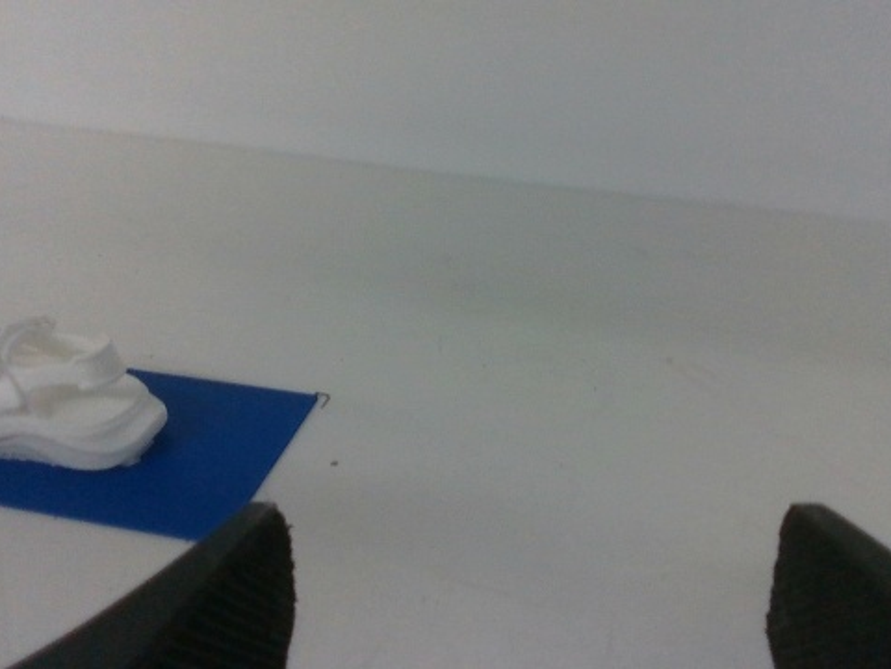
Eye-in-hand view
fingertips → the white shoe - 303 mm
